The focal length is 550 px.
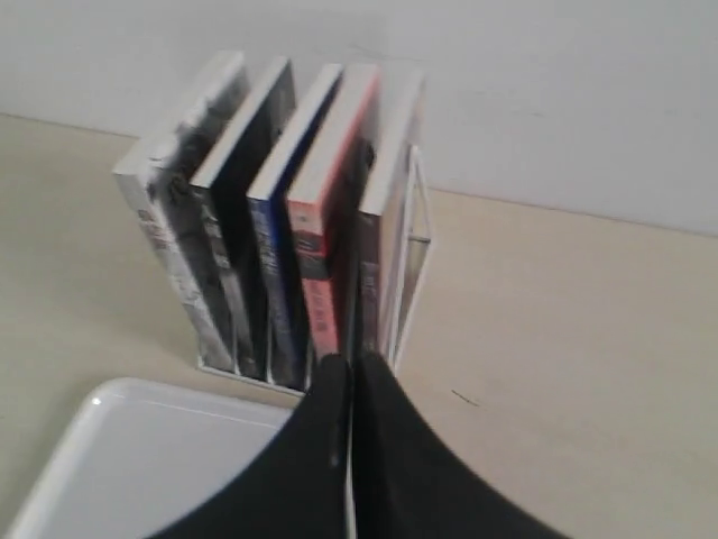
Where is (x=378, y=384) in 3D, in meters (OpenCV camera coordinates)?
(0.004, 0.025, 0.100)

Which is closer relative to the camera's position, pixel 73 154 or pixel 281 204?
pixel 281 204

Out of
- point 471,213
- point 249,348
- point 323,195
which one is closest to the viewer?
point 323,195

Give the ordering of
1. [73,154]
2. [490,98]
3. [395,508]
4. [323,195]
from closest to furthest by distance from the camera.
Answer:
[395,508]
[323,195]
[490,98]
[73,154]

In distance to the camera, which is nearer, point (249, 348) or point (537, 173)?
point (249, 348)

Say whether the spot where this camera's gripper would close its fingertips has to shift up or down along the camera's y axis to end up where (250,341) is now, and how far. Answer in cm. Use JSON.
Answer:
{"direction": "down", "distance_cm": 4.0}

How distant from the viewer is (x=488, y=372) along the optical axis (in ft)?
1.49

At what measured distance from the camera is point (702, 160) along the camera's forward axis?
1.619 feet

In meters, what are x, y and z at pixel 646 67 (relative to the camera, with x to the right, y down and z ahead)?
(0.236, -0.145, 0.454)

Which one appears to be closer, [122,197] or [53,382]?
[53,382]

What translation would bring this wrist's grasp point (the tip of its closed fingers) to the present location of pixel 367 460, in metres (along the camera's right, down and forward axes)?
(0.002, 0.002, -0.033)

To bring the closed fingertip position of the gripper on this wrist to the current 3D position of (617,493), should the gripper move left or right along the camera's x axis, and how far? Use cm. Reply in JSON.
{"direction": "right", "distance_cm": 17.9}

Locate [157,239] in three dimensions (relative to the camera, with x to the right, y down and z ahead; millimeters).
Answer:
(-127, -4, 353)

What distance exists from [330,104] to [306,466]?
0.32 metres

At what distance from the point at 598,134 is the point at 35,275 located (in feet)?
1.83

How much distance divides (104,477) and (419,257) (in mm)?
323

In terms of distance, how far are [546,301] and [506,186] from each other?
0.452ft

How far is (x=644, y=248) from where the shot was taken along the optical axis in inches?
21.24

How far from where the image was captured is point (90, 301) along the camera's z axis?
52.7 cm

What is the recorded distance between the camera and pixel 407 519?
6.2 centimetres

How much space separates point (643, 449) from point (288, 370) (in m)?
0.27

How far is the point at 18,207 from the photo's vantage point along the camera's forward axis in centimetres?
63.2

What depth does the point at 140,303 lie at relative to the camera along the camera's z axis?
1.709 ft

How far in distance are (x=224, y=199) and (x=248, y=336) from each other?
4.95 inches

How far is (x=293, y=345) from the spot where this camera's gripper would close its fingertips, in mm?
292

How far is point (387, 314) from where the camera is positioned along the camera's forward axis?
0.38m

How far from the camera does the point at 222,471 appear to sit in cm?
40.6
